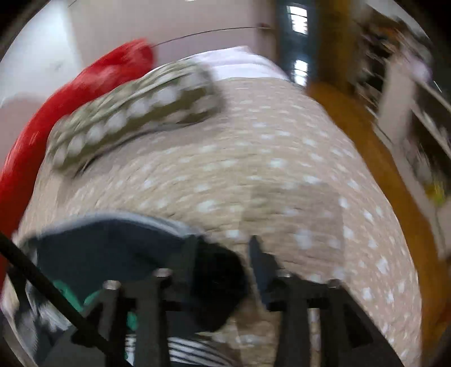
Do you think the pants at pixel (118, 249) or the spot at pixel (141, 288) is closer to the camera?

The spot at pixel (141, 288)

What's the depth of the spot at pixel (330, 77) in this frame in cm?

169.0 cm

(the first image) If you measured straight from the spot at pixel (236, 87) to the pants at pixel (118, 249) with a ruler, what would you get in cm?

42.5 cm

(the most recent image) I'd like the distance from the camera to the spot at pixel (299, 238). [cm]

13.8 cm

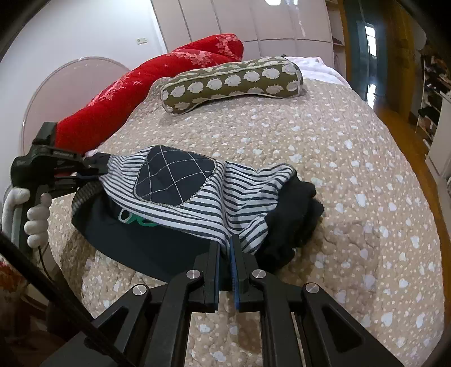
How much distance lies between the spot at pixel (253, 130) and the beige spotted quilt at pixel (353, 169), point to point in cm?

18.8 cm

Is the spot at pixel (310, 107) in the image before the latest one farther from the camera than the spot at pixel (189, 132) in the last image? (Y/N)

N

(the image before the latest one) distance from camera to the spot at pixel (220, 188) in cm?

19.4 cm

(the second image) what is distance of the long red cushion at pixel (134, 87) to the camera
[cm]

53.2 cm

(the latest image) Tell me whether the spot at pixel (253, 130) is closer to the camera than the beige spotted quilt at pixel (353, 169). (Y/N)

N

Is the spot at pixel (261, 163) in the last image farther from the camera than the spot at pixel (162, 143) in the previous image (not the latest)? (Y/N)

N

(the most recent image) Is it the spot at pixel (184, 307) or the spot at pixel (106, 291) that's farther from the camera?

The spot at pixel (106, 291)

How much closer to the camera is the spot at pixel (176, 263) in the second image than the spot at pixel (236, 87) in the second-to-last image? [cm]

23.4 cm

